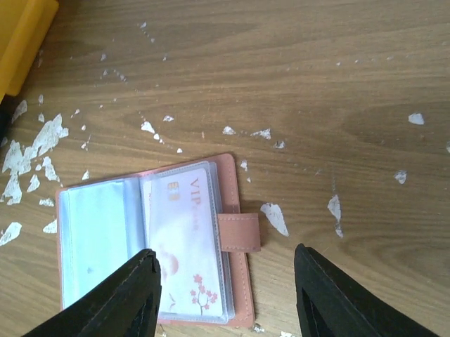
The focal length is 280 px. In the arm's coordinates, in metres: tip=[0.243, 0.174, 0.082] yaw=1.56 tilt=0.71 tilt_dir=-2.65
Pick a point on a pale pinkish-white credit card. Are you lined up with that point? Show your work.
Pale pinkish-white credit card: at (188, 242)
Spot straight below the gripper: (275, 242)
Gap right in the picture ≈ -0.050 m
Gap up in the picture ≈ 0.000 m
Picture right, in the arm's axes = (cos(yaw), sin(yaw)) = (cos(1.56), sin(1.56)) = (0.011, 1.000)
Picture up, in the arm's axes = (-sin(yaw), cos(yaw)) = (-1.000, 0.011)
Move = gap right · picture right + gap up · picture up = -0.050 · (0.011, 1.000) + 0.000 · (-1.000, 0.011) = (-0.001, -0.050) m
Target = tip + move = (0.243, 0.174) + (-0.001, -0.050) = (0.242, 0.124) m
Length of the move = √((-0.001)² + (-0.050)²) = 0.050 m
Lined up (within 0.02 m)? 0.050 ≥ 0.02, so no
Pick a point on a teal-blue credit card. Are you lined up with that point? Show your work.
Teal-blue credit card: at (98, 239)
Spot straight below the gripper: (275, 242)
Gap right in the picture ≈ -0.127 m
Gap up in the picture ≈ 0.000 m
Picture right, in the arm's axes = (cos(yaw), sin(yaw)) = (cos(1.56), sin(1.56)) = (0.011, 1.000)
Picture up, in the arm's axes = (-sin(yaw), cos(yaw)) = (-1.000, 0.011)
Move = gap right · picture right + gap up · picture up = -0.127 · (0.011, 1.000) + 0.000 · (-1.000, 0.011) = (-0.001, -0.127) m
Target = tip + move = (0.243, 0.174) + (-0.001, -0.127) = (0.242, 0.047) m
Length of the move = √((-0.001)² + (-0.127)²) = 0.127 m
Lined up (within 0.02 m)? 0.127 ≥ 0.02, so no
